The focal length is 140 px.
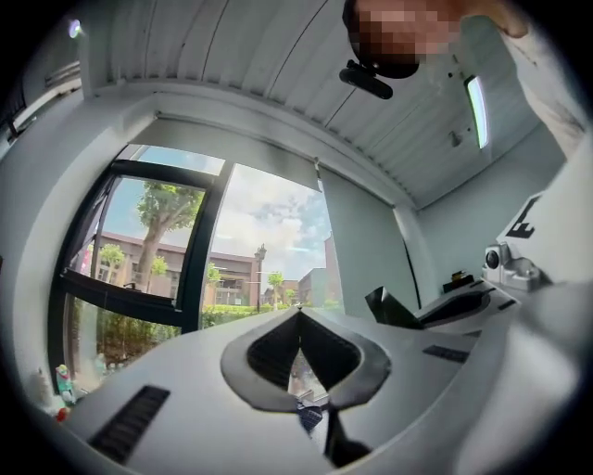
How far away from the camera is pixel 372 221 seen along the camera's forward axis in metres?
1.56

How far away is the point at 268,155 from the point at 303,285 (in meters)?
1.11

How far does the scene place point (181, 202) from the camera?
716 mm

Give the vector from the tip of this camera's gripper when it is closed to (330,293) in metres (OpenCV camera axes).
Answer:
(0.224, 0.327, 0.798)

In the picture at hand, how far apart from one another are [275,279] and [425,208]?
11.213ft

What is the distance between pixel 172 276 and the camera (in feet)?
1.81

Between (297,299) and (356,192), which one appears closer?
(297,299)

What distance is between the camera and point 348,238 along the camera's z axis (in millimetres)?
1157

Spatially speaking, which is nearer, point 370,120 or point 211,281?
point 211,281

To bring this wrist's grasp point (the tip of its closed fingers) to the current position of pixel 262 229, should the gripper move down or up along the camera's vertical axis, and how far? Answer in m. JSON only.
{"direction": "up", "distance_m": 0.109}

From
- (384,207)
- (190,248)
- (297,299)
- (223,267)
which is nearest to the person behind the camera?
(190,248)

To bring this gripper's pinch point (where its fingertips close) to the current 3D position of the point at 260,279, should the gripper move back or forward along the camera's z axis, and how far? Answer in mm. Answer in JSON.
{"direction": "forward", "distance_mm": 652}

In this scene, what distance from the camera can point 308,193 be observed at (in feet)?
3.91

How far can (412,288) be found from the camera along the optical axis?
1.55m

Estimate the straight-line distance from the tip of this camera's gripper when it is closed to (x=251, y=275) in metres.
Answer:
0.71

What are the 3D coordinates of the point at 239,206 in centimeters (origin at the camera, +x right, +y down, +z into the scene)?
(-37.0, -20.7, 85.9)

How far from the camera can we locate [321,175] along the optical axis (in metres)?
1.39

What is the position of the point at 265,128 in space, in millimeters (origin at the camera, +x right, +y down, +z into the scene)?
(-293, -1038, 1107)

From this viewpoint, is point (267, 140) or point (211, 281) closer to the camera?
point (211, 281)

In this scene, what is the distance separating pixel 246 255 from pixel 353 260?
812mm

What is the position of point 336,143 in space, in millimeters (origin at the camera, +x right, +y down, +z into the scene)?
(456, -1075, 1373)

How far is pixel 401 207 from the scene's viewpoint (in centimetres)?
212.9

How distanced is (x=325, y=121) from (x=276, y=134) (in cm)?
63.3

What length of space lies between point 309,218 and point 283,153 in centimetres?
73.3

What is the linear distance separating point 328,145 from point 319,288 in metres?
1.50

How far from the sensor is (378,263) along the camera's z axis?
125.8cm

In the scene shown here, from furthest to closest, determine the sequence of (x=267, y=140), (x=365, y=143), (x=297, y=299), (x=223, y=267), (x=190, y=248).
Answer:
(x=365, y=143) → (x=267, y=140) → (x=297, y=299) → (x=223, y=267) → (x=190, y=248)
